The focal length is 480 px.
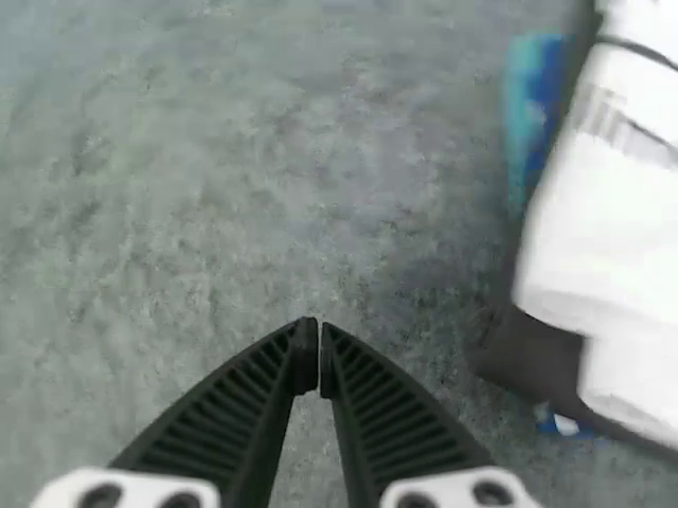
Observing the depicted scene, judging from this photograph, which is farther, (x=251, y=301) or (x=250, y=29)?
(x=250, y=29)

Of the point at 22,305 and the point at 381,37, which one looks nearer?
the point at 22,305

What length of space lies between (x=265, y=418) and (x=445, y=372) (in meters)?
0.12

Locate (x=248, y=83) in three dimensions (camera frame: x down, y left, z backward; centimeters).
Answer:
(-8.5, 5.0, -23.7)

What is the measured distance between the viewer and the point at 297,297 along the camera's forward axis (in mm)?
205

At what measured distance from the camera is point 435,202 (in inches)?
8.67

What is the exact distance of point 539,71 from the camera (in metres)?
0.22

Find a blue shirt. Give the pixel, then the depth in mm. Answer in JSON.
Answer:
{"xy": [530, 95], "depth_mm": 220}

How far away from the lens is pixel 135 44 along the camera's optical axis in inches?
9.50

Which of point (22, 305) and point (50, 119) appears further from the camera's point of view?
point (50, 119)

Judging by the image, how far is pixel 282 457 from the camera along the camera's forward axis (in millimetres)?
186

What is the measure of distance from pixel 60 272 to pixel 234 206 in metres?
0.08

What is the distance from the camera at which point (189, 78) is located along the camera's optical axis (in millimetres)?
236

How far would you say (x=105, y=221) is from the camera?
8.37 inches

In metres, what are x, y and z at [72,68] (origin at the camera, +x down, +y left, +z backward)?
(-0.092, 0.137, -0.236)

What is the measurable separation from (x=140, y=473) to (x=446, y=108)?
207 millimetres

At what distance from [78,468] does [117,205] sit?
4.27 inches

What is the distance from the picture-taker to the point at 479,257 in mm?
213
